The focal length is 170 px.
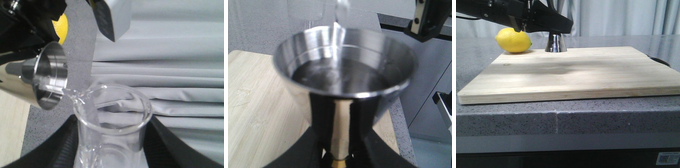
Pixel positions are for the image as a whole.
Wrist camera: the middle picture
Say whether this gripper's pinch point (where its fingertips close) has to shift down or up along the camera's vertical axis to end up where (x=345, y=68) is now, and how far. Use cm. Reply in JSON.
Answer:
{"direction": "up", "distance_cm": 3.7}

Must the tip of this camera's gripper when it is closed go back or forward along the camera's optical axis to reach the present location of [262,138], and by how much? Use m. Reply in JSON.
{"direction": "forward", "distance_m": 0.081}

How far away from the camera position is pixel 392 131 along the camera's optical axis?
231 millimetres

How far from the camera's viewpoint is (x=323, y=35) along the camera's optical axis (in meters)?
0.07

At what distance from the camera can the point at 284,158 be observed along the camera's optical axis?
0.06 meters

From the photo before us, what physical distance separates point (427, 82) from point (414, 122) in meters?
0.34

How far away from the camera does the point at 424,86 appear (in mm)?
928

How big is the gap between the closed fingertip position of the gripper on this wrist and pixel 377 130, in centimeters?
12.6

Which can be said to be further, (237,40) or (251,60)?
(237,40)

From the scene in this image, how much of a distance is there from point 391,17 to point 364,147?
2.378ft

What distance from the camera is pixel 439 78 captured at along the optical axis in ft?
2.90

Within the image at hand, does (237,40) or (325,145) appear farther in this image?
(237,40)

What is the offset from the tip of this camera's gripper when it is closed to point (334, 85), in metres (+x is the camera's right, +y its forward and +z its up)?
(-0.002, -0.036, 0.029)

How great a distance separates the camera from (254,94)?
24.5 cm

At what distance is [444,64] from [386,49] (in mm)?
895

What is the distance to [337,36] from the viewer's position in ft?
0.25

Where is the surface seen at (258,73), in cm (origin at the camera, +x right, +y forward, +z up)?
(-13.3, 28.2, 0.6)

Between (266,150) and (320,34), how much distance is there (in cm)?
16.5

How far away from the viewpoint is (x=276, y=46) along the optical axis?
39.0cm

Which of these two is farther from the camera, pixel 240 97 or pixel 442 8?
pixel 240 97

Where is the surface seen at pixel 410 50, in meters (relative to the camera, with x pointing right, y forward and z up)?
(0.025, 0.061, 0.009)

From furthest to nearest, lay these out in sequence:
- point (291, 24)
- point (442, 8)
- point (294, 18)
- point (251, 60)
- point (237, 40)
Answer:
point (294, 18), point (291, 24), point (237, 40), point (251, 60), point (442, 8)

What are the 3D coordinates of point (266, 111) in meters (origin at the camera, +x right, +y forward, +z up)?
(-0.096, 0.227, -0.045)

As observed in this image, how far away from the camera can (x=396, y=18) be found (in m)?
0.72

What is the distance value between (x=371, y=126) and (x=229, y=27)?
1.574 feet

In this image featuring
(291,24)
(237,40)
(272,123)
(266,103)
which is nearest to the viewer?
(272,123)

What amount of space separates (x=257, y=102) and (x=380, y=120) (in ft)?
0.56
